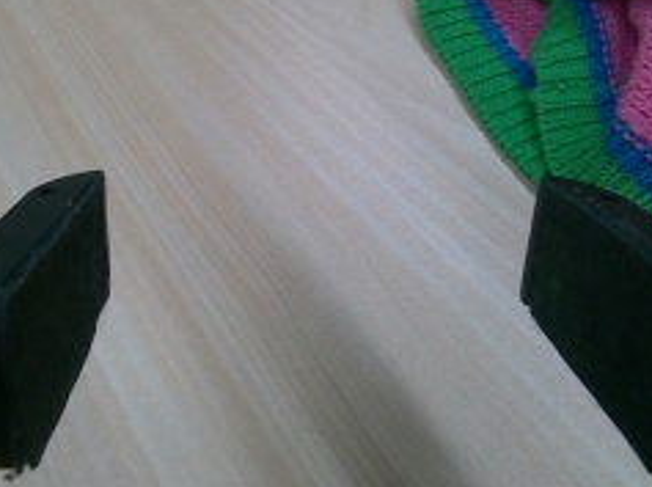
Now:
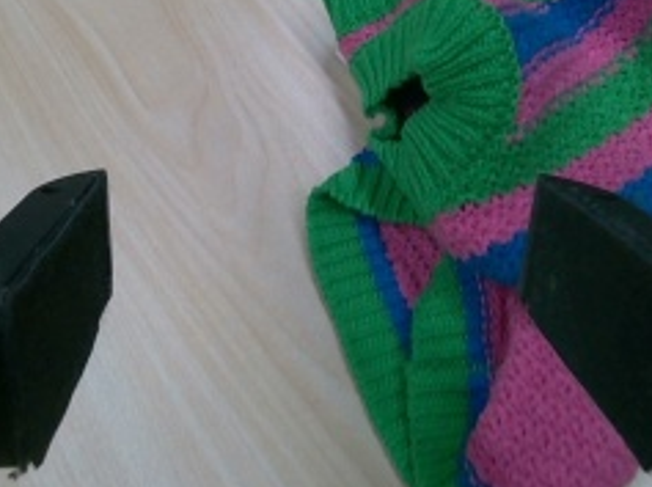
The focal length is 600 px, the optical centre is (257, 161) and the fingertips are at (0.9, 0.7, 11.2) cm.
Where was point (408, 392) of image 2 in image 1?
[537, 112]
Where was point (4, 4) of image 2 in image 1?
out of view
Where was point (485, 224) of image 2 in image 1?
out of view
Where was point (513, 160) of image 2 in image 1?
out of view
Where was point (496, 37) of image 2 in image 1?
out of view
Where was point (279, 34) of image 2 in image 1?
out of view
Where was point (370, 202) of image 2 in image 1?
out of view
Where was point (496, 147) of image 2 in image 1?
out of view
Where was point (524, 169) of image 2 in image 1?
out of view
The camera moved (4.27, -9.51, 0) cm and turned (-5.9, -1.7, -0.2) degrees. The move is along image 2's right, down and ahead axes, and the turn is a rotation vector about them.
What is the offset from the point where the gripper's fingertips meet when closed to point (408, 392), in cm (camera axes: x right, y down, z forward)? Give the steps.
Same point in image 1: (537, 112)
Lens distortion: small
With the camera's turn undone = (537, 112) rotated by (5.9, 1.7, 0.2) degrees = (563, 49)
Shift in y = 49 − 392 = -343 px
Pixels from centre = 49 − 161 = -112 px
Depth = (focal length × move down − pixels from centre × move ahead) ÷ shift = (600 × (-9.51) − (-112) × 0) ÷ (-343) = (-5706 − 0) ÷ (-343) = -5706 ÷ (-343) = 16.6 cm
Right of the camera = (x − centre x) × depth ÷ focal length = (408 − 257) × 16.6 ÷ 600 = 4.2 cm
Down from the camera = (y − centre y) × depth ÷ focal length = (392 − 161) × 16.6 ÷ 600 = 6.4 cm
From the fingertips = (right, down, depth) − fingertips = (4.2, 6.4, 16.6) − (0.9, 0.7, 11.2) = (3.3, 5.7, 5.4) cm
Would closing now pinch that exact spot? no
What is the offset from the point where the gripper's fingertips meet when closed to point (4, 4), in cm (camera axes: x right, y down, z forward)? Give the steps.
Same point in image 1: out of view, so can't triangulate
Depth ≈ 26.4 cm
Right of the camera = (x − centre x) × depth ÷ focal length = (4 − 257) × 26.4 ÷ 600 = -11.1 cm
Down from the camera = (y − centre y) × depth ÷ focal length = (4 − 161) × 26.4 ÷ 600 = -6.9 cm
From the fingertips = (right, down, depth) − fingertips = (-11.1, -6.9, 26.4) − (0.9, 0.7, 11.2) = (-12.0, -7.6, 15.2) cm
Would closing now pinch that exact spot? no
